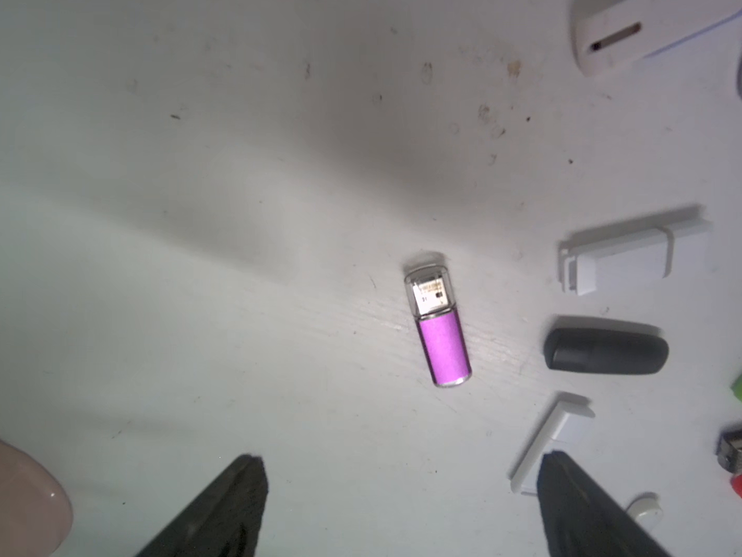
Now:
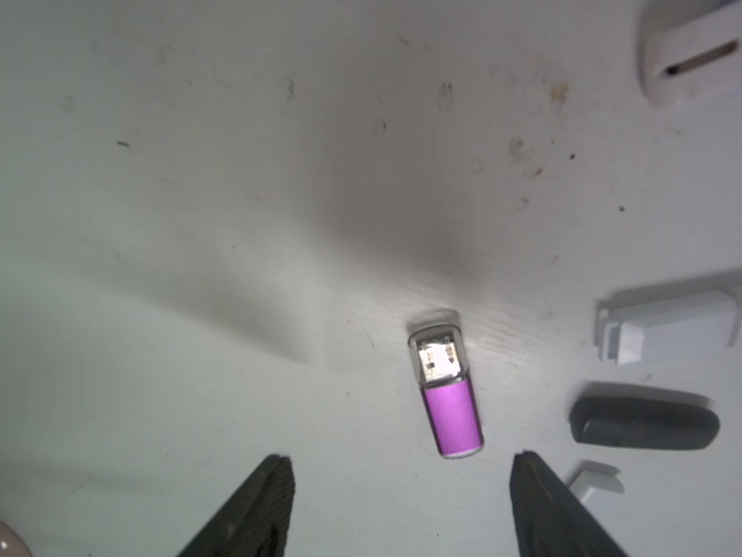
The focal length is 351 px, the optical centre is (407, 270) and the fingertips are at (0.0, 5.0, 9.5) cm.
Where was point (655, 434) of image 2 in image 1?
[614, 361]
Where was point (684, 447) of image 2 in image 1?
[640, 372]
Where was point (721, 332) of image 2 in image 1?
[658, 262]
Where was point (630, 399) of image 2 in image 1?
[592, 330]
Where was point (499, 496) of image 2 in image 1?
[488, 429]
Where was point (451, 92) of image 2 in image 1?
[431, 70]
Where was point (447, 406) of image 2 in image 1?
[439, 340]
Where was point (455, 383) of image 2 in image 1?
[444, 315]
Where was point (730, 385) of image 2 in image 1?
[675, 315]
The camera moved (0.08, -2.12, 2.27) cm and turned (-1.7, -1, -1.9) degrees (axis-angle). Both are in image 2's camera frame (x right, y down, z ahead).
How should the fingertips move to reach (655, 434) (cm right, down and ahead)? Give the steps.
Same point in image 1: (614, 361)
Lens distortion: small
Corrected for the turn = (614, 361) rotated by (1.7, 1, 1.9) degrees = (618, 358)
Shift in y = 358 - 434 = -76 px
Pixels from centre = 358 - 270 = 88 px
Depth = (focal length · move down - pixels from centre · move ahead) / shift = (351 · (-2.12) - 88 · 2.27) / (-76) = (-744.12 - 199.76) / (-76) = -943.88 / (-76) = 12.4 cm
Right of the camera ≈ 8.8 cm
Down from the camera ≈ 5.4 cm
From the fingertips = (right, down, depth) - fingertips = (8.8, 5.4, 12.4) - (0.0, 5.0, 9.5) = (8.8, 0.4, 2.9) cm
Between the fingers? no
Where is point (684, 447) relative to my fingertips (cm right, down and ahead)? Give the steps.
Same point in image 1: (640, 372)
Lens distortion: small
Corrected for the turn = (640, 372) rotated by (1.7, 1, 1.9) degrees = (644, 370)
Shift in y = 370 - 447 = -77 px
Pixels from centre = 370 - 270 = 100 px
Depth = (focal length · move down - pixels from centre · move ahead) / shift = (351 · (-2.12) - 100 · 2.27) / (-77) = (-744.12 - 227) / (-77) = -971.12 / (-77) = 12.6 cm
Right of the camera ≈ 10.0 cm
Down from the camera ≈ 6.0 cm
From the fingertips = (right, down, depth) - fingertips = (10.0, 6.0, 12.6) - (0.0, 5.0, 9.5) = (10.0, 1.0, 3.1) cm
Between the fingers? no
